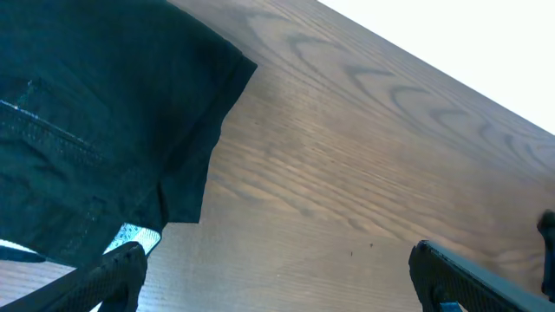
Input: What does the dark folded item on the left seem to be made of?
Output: Fabric
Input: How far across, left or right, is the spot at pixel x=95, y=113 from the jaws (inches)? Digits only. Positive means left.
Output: +6.3
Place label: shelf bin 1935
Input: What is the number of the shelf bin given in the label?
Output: 1935
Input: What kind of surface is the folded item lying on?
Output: It is lying on a brown surface with a wood-grain pattern.
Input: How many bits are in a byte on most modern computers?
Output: Eight bits
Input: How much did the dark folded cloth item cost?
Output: Can't tell from the photo.
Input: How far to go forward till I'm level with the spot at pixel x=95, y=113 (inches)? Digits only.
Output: 6.6
